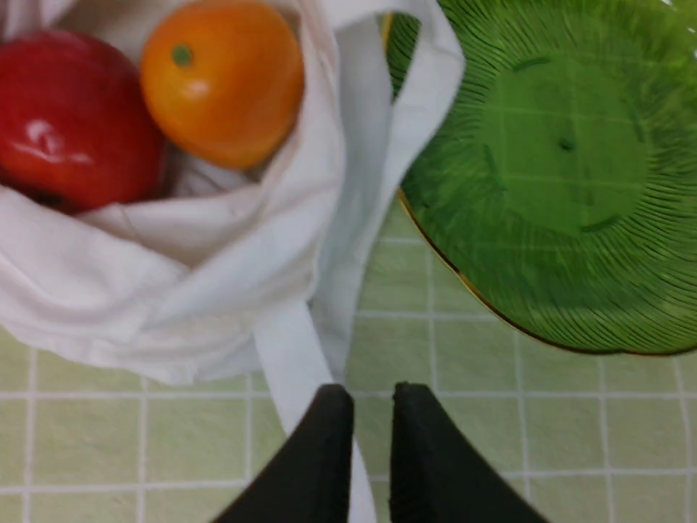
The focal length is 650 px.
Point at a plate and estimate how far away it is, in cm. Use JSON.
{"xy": [600, 187], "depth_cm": 38.3}
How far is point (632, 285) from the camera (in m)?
0.368
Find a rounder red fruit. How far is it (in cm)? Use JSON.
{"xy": [64, 133], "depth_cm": 24.4}
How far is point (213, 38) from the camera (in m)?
0.235
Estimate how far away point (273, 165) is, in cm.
27.3
